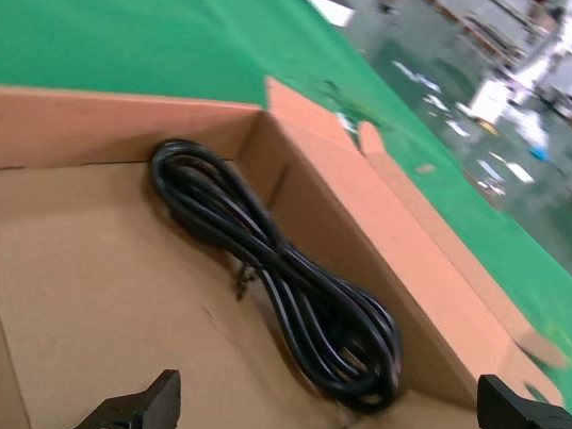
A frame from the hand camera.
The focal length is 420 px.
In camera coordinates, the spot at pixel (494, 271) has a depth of 43 cm.
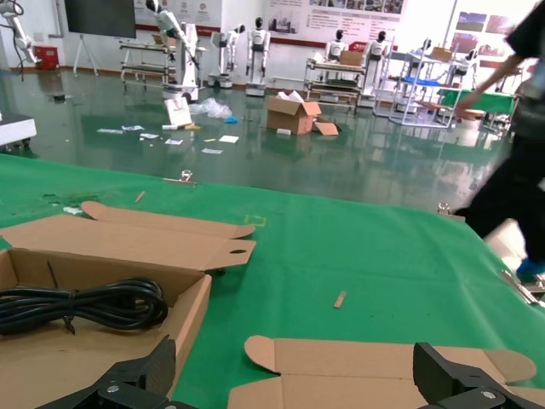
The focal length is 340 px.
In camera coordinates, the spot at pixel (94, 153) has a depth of 282 cm.
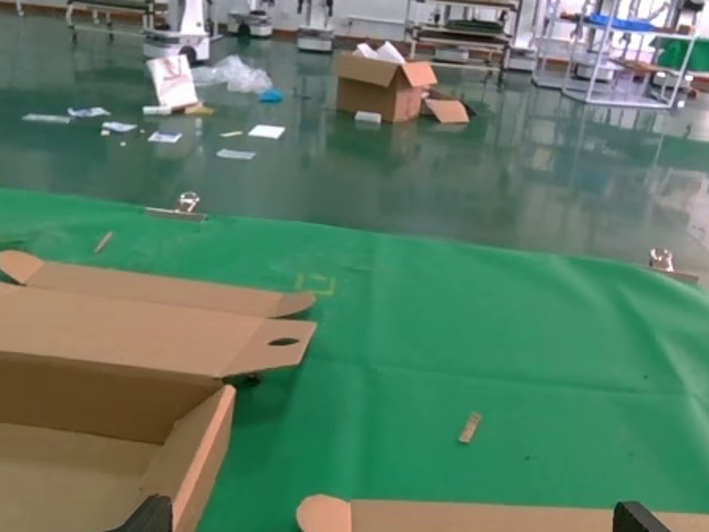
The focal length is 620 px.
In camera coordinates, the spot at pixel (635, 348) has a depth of 57 cm.
